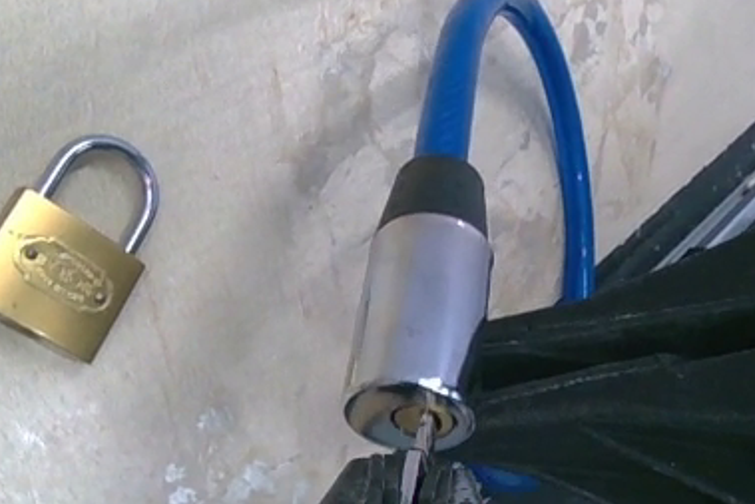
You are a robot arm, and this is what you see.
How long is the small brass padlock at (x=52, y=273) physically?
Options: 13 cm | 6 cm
6 cm
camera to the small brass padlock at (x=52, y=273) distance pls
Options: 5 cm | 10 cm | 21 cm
21 cm
